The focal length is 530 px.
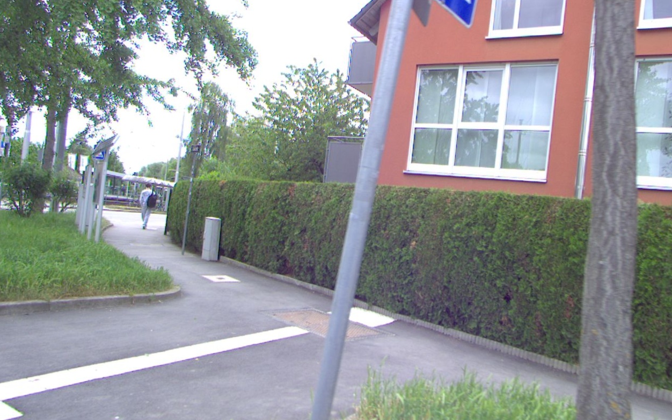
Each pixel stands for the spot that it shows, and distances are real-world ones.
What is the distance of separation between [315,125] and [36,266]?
839 inches

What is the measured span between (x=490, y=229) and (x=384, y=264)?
188 cm

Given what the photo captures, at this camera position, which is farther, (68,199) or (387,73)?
(68,199)

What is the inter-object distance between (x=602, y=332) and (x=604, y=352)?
215 millimetres

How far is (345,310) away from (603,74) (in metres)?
6.05

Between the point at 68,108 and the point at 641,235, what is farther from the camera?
the point at 68,108

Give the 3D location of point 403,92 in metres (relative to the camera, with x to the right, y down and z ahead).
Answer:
(0.26, -0.43, 2.01)

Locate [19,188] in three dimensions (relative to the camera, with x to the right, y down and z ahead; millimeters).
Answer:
(-8678, -572, 15157)

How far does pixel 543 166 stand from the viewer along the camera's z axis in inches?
399

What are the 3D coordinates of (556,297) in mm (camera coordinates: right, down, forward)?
(2422, 926, 5663)

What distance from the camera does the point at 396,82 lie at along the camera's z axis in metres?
2.00

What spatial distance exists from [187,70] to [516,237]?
7.39m

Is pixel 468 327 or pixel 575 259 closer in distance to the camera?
pixel 575 259

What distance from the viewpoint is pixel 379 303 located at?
792 centimetres

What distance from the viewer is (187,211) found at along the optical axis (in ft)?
49.6

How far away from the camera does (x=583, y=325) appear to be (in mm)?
5521

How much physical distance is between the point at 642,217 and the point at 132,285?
624 cm

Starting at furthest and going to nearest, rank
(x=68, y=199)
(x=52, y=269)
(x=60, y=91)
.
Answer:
(x=68, y=199) → (x=60, y=91) → (x=52, y=269)

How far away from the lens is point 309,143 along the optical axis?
2677cm

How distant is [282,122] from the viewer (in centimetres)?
2641

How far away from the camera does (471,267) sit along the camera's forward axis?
21.3 ft

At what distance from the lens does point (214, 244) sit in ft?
41.4

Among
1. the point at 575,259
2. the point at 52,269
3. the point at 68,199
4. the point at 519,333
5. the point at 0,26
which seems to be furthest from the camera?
the point at 68,199
